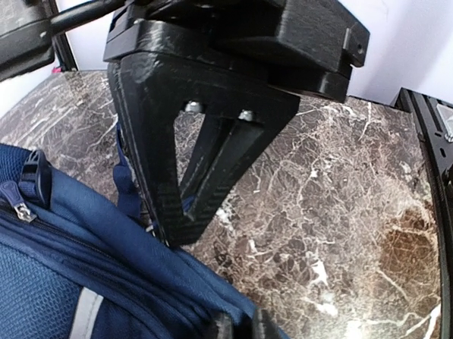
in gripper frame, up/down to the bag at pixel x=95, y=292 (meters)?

up 0.009 m

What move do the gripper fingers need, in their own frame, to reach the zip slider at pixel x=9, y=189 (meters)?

left 0.153 m; up 0.031 m; forward 0.051 m

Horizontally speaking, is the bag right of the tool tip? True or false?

false

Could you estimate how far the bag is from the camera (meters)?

approx. 0.090 m

